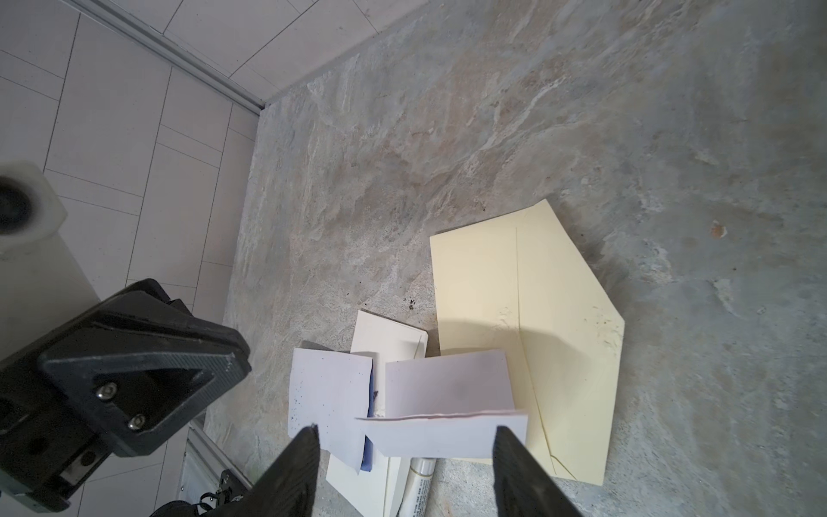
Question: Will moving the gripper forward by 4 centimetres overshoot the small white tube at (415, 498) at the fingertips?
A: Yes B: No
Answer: B: No

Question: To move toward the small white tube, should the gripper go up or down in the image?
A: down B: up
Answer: A: down

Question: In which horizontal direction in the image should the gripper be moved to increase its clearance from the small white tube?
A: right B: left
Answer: B: left

